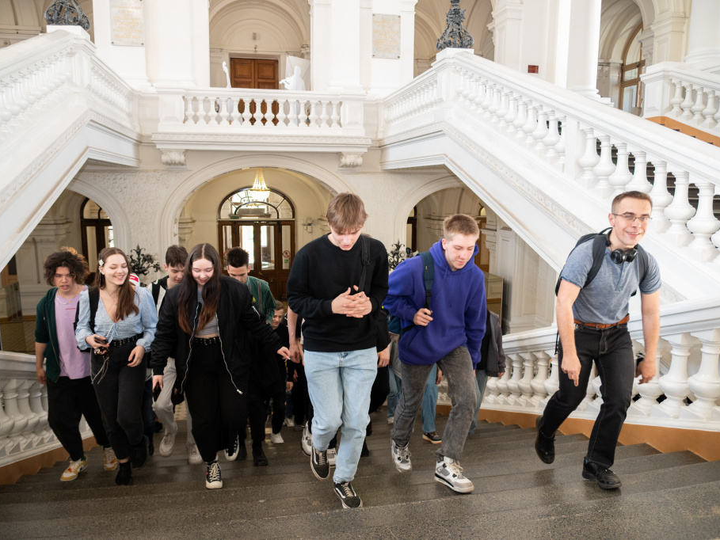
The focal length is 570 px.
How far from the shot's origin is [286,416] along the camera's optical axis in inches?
229

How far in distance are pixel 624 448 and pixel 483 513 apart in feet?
4.93

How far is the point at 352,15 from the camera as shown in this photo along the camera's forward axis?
10.0m

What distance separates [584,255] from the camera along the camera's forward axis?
277 centimetres

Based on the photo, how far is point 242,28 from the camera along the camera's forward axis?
17.1 metres

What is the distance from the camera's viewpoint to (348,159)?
990cm

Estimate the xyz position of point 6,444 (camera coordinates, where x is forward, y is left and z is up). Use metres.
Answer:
(3.85, 2.43, -1.20)

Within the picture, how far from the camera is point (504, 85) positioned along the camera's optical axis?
5.87 meters

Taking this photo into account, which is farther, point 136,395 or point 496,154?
point 496,154

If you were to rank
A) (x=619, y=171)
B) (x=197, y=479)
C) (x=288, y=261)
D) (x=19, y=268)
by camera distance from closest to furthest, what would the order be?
1. (x=197, y=479)
2. (x=619, y=171)
3. (x=19, y=268)
4. (x=288, y=261)

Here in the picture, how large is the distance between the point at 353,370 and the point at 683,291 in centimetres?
220

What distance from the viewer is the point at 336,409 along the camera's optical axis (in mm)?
2902

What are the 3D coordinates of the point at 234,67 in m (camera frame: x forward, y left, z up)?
(17.42, 3.89, 6.25)

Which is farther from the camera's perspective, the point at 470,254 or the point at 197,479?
the point at 197,479

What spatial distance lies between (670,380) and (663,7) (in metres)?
12.1

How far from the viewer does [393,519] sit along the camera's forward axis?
2.42 m

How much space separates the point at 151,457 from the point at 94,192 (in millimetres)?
6520

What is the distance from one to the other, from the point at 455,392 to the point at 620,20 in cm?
1686

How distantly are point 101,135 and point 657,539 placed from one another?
7.12m

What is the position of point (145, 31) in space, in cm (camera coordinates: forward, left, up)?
(960, 367, 408)

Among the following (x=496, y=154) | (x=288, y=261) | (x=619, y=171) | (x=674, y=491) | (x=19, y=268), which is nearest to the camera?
(x=674, y=491)

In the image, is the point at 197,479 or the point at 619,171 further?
the point at 619,171

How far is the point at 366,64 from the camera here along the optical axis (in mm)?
10403
